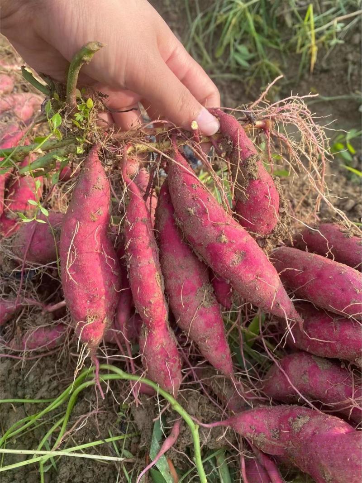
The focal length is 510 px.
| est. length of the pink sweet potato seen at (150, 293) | 6.3 inches |
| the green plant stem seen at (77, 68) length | 1.7 inches |
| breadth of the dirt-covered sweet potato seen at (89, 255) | 1.4 inches |
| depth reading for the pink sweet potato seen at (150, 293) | 13.2 inches |
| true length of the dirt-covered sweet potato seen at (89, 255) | 5.5 inches |
